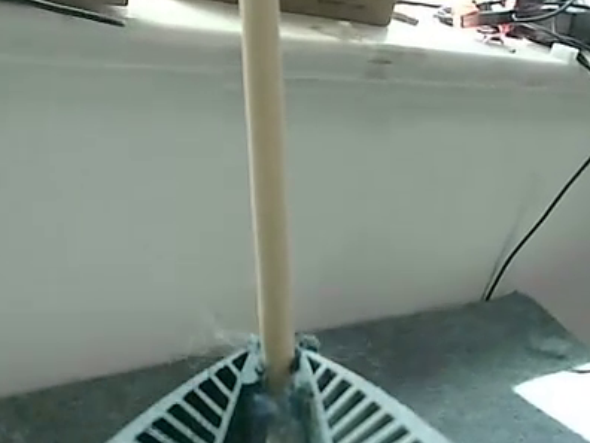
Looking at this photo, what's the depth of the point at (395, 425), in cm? 10 cm
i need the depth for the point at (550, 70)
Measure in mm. 604 mm
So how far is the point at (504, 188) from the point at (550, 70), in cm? 12 cm
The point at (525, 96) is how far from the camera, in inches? 24 in
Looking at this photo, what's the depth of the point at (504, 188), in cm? 66 cm
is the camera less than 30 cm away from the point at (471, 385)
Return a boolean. false
